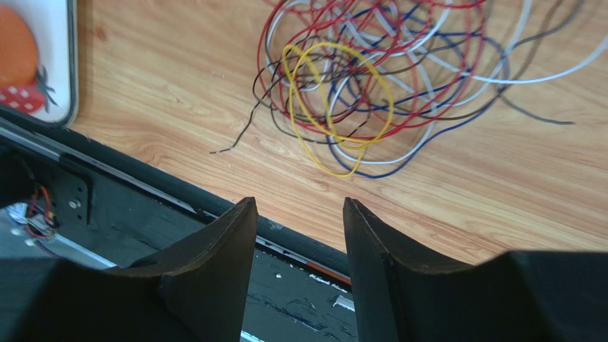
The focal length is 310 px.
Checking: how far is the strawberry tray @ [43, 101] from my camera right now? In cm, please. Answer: 33.4 cm
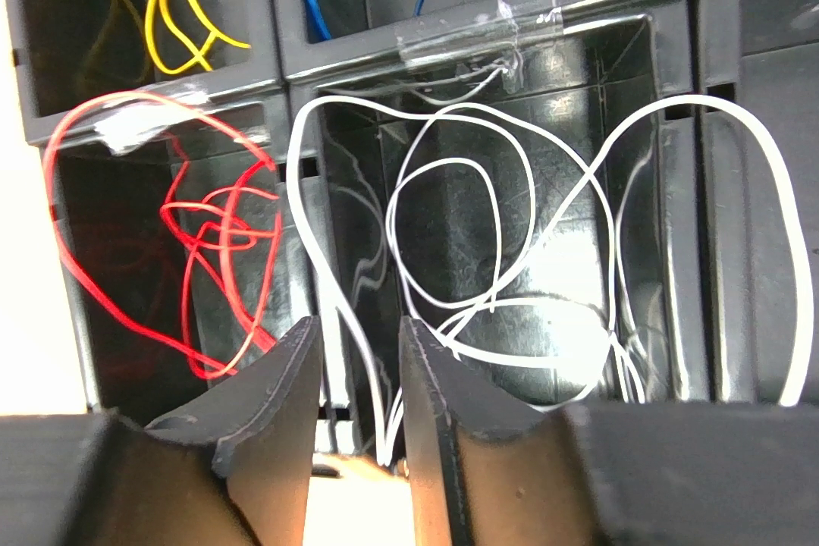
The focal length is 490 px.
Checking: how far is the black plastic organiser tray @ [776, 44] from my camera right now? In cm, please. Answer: 18.4 cm
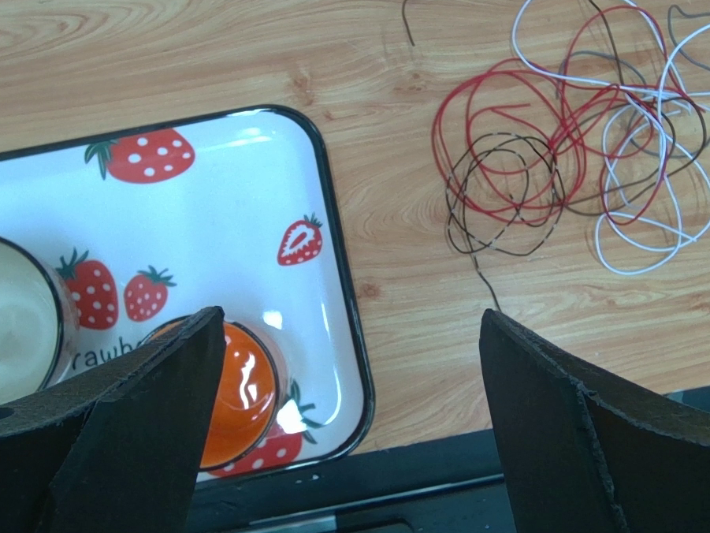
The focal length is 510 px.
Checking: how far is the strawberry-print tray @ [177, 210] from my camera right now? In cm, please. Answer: 38.9 cm
